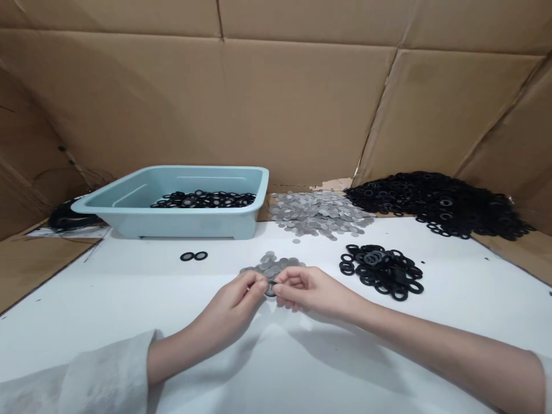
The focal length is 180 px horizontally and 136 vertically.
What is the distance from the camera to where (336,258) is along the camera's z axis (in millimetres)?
343

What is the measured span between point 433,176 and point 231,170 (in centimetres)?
59.6

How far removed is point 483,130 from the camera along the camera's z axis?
0.472 metres

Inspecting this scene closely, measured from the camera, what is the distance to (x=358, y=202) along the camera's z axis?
0.506 m

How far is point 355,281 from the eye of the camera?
0.989ft

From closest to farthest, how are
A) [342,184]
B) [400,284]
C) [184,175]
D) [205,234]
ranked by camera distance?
[400,284]
[205,234]
[184,175]
[342,184]

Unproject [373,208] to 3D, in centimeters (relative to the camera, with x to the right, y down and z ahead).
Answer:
(26.5, 0.3, 48.9)

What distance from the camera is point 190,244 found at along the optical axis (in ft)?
1.262

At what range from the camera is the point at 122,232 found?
1.310 ft

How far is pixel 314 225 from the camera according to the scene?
430mm

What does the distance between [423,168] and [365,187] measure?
20.7 centimetres

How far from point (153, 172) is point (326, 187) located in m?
0.495

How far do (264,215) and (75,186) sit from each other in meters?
0.533

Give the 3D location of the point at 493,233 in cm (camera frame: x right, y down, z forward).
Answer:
(49.4, 7.8, 39.8)

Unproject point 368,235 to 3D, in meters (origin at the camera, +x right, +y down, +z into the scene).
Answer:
(0.207, 0.085, 0.404)

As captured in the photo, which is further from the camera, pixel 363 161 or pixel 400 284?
pixel 363 161

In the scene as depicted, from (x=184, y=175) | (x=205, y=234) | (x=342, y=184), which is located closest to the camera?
(x=205, y=234)

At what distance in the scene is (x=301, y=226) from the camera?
1.417 ft

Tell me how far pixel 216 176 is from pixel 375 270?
0.462 m

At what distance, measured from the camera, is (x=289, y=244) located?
381 millimetres

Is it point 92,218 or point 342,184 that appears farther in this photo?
point 342,184

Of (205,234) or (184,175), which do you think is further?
(184,175)

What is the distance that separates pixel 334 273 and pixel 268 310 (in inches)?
5.10
